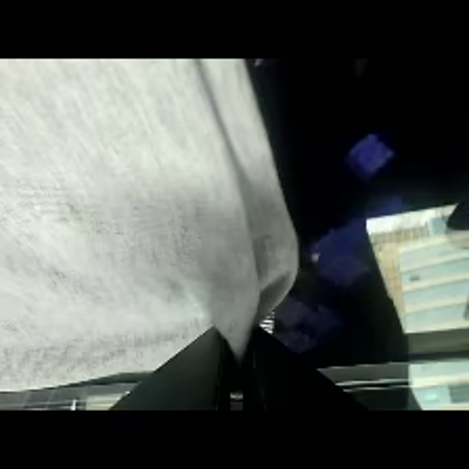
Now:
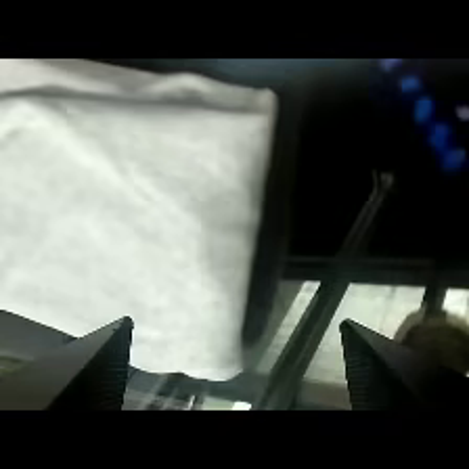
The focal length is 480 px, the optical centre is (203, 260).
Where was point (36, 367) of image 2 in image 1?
on the gripper
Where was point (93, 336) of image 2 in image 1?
on the gripper
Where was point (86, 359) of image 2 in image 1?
on the gripper
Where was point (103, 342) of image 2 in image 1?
on the gripper
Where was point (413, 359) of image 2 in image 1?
on the gripper
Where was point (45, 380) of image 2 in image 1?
on the gripper
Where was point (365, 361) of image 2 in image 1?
on the gripper
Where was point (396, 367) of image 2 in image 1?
on the gripper
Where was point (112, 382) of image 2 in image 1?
on the gripper
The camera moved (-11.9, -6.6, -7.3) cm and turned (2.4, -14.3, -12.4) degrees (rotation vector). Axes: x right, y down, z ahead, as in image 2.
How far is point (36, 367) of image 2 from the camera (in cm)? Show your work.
In image 1: it moves with the camera, so can't triangulate
Estimated depth: about 12.1 cm
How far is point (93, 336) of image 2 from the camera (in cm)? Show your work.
In image 1: it moves with the camera, so can't triangulate
Estimated depth: about 14.6 cm
